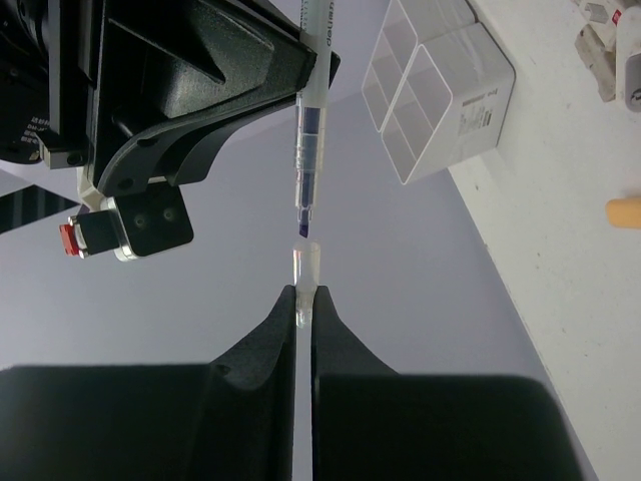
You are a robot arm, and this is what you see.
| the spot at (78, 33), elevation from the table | 281 millimetres |
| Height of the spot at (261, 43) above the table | 215 millimetres |
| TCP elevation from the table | 236 millimetres |
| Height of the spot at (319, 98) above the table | 205 millimetres |
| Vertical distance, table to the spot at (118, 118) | 283 millimetres |
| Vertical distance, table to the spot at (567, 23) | 0 millimetres |
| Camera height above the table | 205 millimetres |
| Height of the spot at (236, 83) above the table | 228 millimetres |
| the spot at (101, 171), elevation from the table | 306 millimetres |
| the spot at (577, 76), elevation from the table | 0 millimetres |
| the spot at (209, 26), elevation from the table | 230 millimetres |
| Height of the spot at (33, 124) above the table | 357 millimetres |
